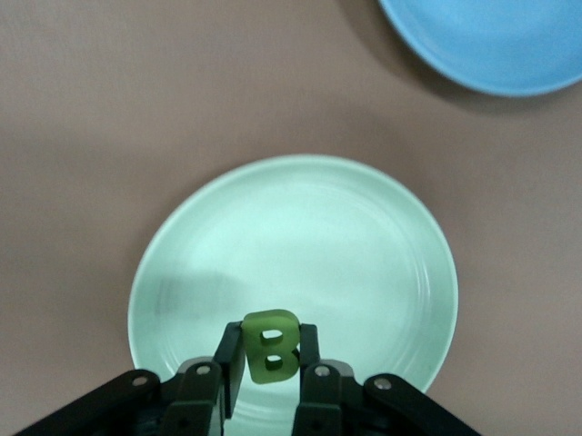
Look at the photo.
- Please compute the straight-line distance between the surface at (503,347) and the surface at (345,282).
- 5.6in.
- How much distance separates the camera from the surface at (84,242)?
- 7.9in.
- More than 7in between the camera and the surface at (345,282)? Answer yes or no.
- Yes.
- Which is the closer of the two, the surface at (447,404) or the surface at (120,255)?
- The surface at (120,255).
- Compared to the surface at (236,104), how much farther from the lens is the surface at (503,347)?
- 2.4in.
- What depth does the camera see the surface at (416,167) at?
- 8.8in.
